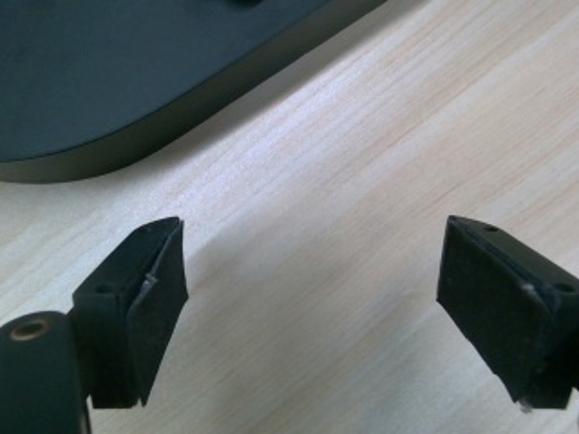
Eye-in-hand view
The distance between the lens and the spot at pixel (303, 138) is 13.5 centimetres.
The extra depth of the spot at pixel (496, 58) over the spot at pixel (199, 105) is 3.0 centimetres.
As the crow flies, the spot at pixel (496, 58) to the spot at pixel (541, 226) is 6.3 centimetres.
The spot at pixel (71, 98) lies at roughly 12.8 centimetres from the camera.
